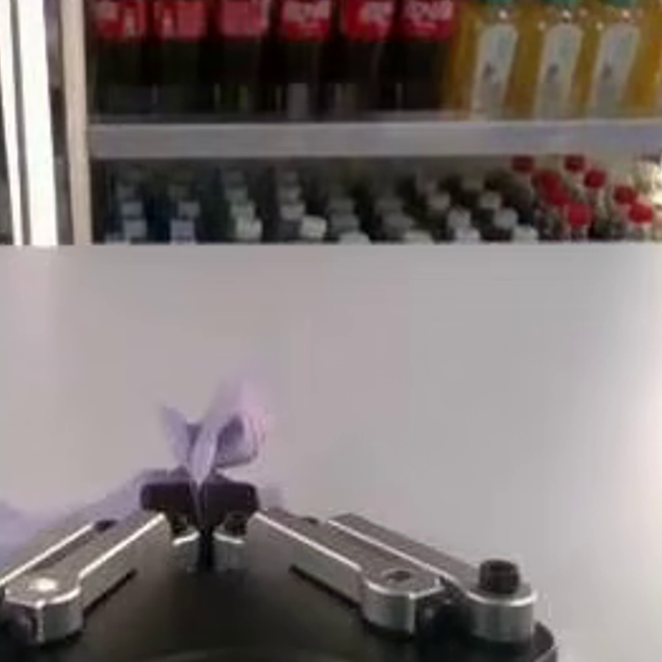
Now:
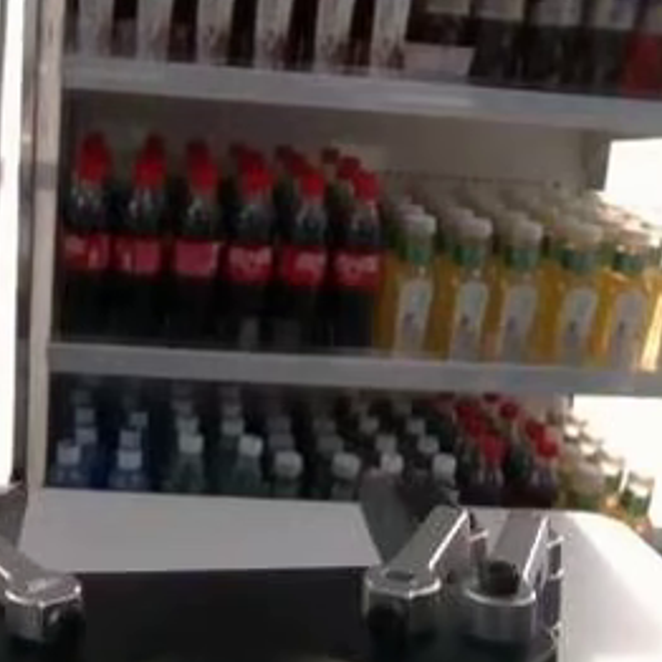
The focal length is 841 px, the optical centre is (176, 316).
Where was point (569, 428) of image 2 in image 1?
[660, 195]
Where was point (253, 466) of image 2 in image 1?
hidden
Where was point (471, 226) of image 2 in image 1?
out of view
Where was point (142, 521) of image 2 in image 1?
[212, 273]
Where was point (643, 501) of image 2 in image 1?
out of view
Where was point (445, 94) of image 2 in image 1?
out of view
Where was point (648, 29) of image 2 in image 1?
out of view
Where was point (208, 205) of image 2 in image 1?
out of view
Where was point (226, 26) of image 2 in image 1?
out of view
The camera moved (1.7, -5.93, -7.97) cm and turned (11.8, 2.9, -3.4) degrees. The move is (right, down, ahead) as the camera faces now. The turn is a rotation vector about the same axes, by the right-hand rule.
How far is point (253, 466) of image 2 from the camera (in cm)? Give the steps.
Same point in image 1: hidden, so can't triangulate
Depth ~ 113.3 cm
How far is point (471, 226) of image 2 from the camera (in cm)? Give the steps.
Same point in image 1: out of view, so can't triangulate
Depth ~ 108.9 cm
